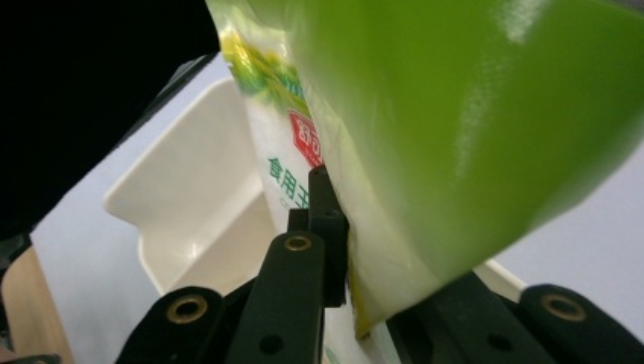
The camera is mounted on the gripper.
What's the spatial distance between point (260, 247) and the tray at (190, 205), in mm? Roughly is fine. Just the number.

64

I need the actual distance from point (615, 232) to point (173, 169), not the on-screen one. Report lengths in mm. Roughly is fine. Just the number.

283

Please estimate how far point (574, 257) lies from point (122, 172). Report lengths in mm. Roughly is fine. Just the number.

390

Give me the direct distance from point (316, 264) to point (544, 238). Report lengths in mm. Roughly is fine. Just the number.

201

